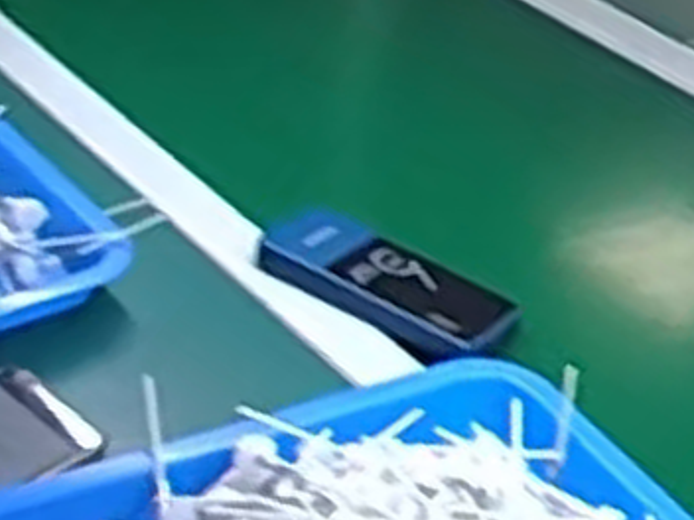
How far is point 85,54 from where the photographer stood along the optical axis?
1.35m

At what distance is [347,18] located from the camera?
1513mm

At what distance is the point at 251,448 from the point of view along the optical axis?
0.70 metres

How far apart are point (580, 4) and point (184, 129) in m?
0.39

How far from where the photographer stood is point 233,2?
143.1cm

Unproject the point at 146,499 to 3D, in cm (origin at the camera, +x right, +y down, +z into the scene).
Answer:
(-9.0, 10.8, 69.4)

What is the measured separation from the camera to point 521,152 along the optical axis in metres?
1.79

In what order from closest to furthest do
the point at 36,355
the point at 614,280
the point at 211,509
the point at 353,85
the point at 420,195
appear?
the point at 211,509 < the point at 36,355 < the point at 353,85 < the point at 420,195 < the point at 614,280

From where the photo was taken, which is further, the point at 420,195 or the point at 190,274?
the point at 420,195

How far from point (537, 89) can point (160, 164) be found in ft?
1.86

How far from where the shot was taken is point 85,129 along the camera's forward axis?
121.6 cm

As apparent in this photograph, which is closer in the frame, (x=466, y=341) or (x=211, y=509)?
(x=211, y=509)

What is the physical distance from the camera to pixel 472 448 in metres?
0.73

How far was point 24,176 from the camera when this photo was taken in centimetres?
94.2

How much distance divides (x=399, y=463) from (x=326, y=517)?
8.9 cm

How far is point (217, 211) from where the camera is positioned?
137.0 centimetres

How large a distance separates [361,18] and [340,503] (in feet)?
3.05

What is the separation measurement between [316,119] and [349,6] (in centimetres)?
13.1

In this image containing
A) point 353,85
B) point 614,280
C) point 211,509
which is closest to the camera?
point 211,509

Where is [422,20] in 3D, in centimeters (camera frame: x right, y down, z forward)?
(7.4, -23.6, 155.7)

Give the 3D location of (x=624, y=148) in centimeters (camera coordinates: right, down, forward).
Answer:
(32.4, -13.1, 187.4)

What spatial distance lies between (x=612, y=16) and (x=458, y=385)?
68.0 cm

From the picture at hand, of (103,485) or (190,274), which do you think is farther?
(190,274)
